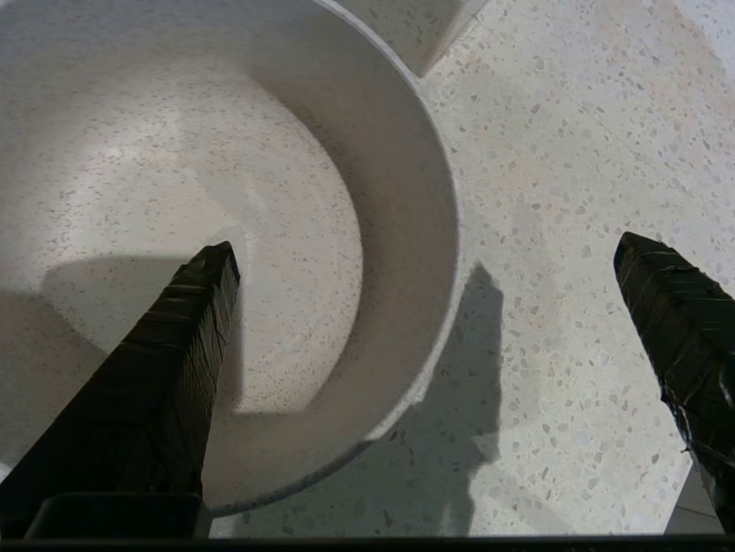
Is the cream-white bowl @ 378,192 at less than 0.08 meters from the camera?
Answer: No
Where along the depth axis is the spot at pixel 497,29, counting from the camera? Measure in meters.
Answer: 0.22 meters
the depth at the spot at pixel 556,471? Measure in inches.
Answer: 7 inches
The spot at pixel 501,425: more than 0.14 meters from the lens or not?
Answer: Yes
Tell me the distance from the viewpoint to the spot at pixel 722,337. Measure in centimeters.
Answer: 8 centimeters
